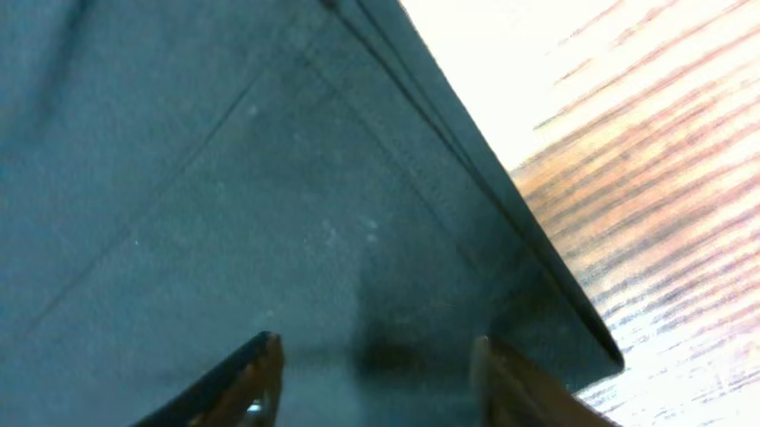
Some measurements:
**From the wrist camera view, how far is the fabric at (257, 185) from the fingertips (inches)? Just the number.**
3.5

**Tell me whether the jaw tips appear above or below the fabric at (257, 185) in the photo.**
below

